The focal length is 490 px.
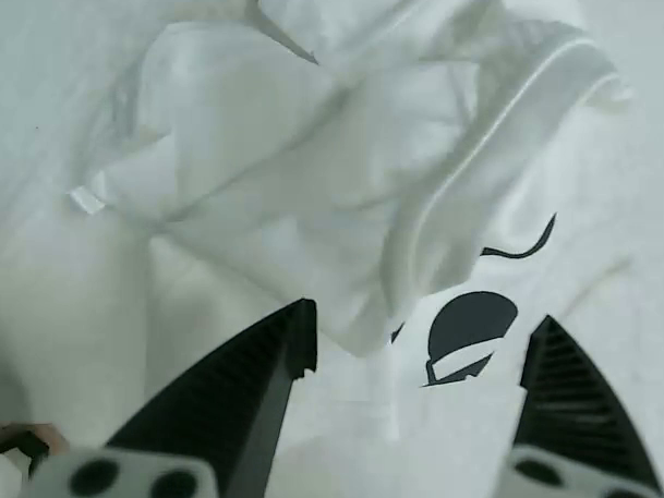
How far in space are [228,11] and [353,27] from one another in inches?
2.30

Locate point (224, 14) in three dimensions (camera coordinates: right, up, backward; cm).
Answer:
(-4.9, 10.7, -22.5)

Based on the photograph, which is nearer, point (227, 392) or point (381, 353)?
point (227, 392)

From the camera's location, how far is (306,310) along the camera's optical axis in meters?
0.133

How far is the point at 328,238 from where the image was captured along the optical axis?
0.221 metres

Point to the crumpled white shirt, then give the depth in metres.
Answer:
[310, 149], 0.222 metres

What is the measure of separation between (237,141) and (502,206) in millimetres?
121

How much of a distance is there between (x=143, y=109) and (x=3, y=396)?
0.154 meters

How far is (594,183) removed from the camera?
0.676ft

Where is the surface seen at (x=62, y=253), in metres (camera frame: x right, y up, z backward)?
(-0.128, -0.002, -0.235)

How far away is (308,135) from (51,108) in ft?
0.409

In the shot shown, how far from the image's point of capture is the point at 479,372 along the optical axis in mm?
214

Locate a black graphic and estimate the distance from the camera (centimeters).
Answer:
[471,326], 21.2 centimeters

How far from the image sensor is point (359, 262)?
0.722ft

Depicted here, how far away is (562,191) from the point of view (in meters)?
0.208

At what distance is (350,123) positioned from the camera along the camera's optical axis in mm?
219

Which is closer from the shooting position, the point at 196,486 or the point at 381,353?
the point at 196,486

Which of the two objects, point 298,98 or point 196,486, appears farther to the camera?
point 298,98

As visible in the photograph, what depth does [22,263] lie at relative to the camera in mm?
237
